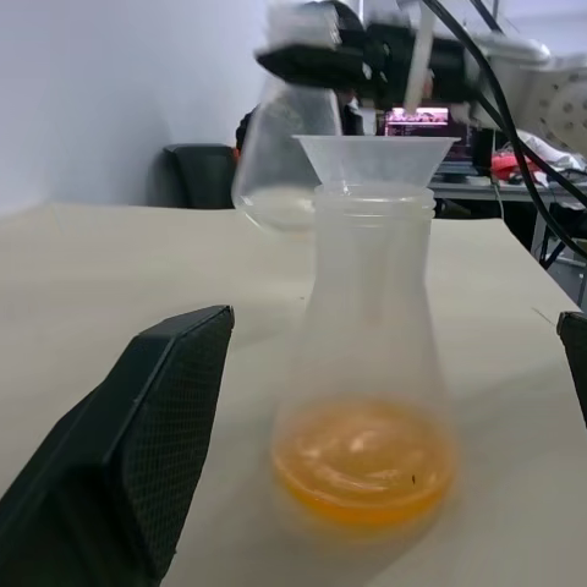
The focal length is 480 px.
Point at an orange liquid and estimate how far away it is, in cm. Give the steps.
Position in the image: (367, 483)
Edges: (274, 462), (454, 462)
Size in pixels = 454 - 274 = 180 px
True size ~ 8.1 cm
Distance from the camera = focal length * true size / size in pixels = 480 * 8.1 / 180 = 21.6 cm
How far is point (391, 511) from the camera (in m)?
0.19
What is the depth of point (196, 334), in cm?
7.9
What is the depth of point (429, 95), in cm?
30.2
